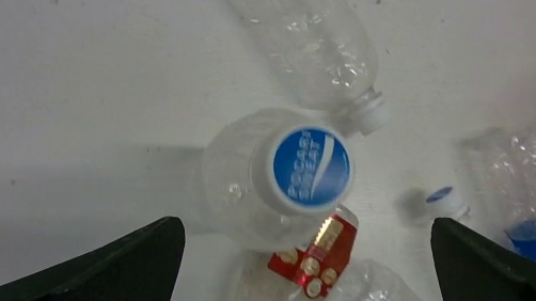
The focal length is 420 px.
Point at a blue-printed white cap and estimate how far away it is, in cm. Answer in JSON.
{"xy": [303, 170], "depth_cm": 12.4}
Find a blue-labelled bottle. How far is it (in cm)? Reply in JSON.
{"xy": [524, 180], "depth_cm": 41.2}
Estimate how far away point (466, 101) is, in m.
0.406
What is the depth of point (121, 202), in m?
0.297
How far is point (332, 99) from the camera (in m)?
0.358
